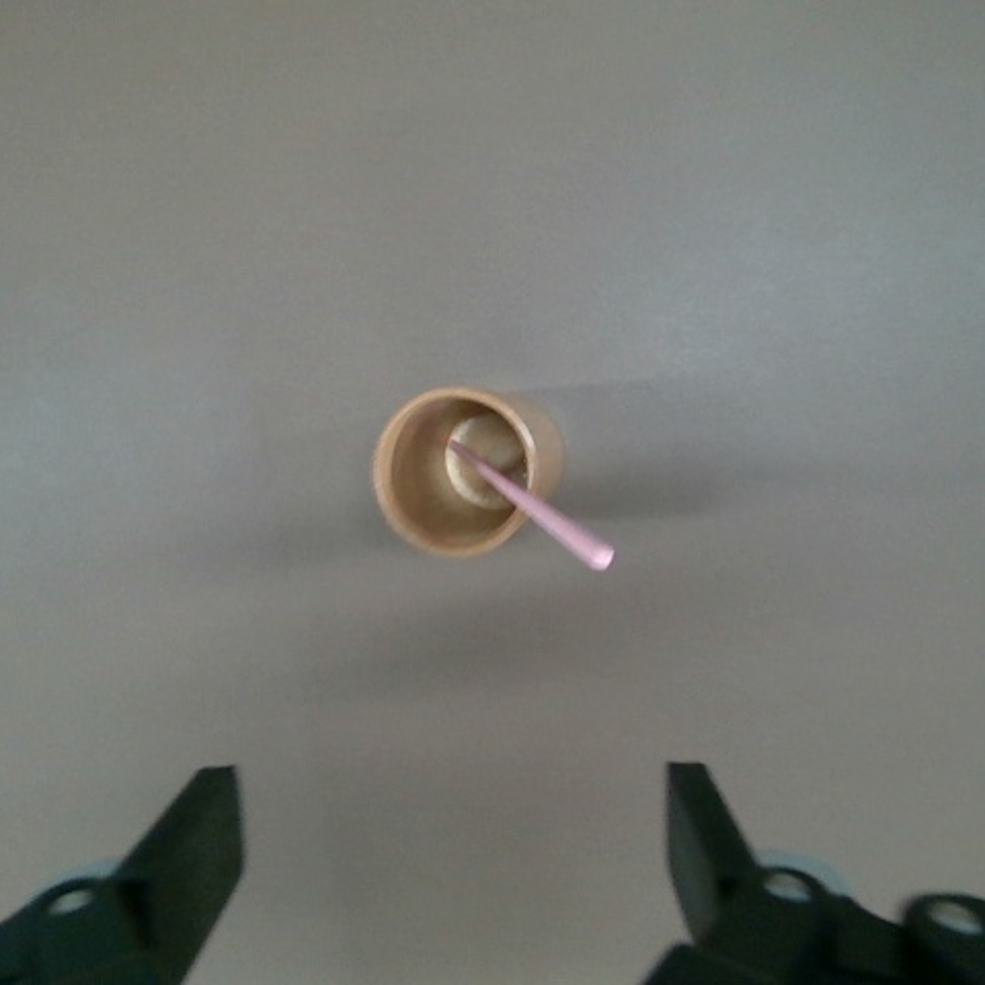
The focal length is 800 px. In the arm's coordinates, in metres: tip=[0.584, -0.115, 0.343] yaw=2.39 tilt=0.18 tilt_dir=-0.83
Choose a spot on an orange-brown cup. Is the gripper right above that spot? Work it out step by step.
Orange-brown cup: at (434, 497)
Spot straight below the gripper: (583, 535)
Offset right in the image ~ -0.086 m
Offset up in the image ~ 0.026 m
Image right, in the arm's axes = (cos(yaw), sin(yaw)) = (cos(2.39), sin(2.39)) = (-0.731, 0.683)
Image up, in the arm's axes = (-sin(yaw), cos(yaw)) = (-0.683, -0.731)
Move = offset right * image right + offset up * image up = -0.086 * (-0.731, 0.683) + 0.026 * (-0.683, -0.731) = (0.045, -0.078) m
Goal = tip + move = (0.584, -0.115) + (0.045, -0.078) = (0.629, -0.193) m
Distance to move = sqrt(0.045**2 + (-0.078)**2) = 0.090 m
Lined up (within 0.02 m)? 0.090 >= 0.02, so no
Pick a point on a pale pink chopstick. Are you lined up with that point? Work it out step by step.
Pale pink chopstick: at (579, 542)
Spot straight below the gripper: (583, 535)
Offset right in the image ~ 0.013 m
Offset up in the image ~ 0.024 m
Image right, in the arm's axes = (cos(yaw), sin(yaw)) = (cos(2.39), sin(2.39)) = (-0.731, 0.683)
Image up, in the arm's axes = (-sin(yaw), cos(yaw)) = (-0.683, -0.731)
Move = offset right * image right + offset up * image up = 0.013 * (-0.731, 0.683) + 0.024 * (-0.683, -0.731) = (-0.026, -0.009) m
Goal = tip + move = (0.584, -0.115) + (-0.026, -0.009) = (0.558, -0.124) m
Distance to move = sqrt((-0.026)**2 + (-0.009)**2) = 0.028 m
Lined up (within 0.02 m)? 0.028 >= 0.02, so no
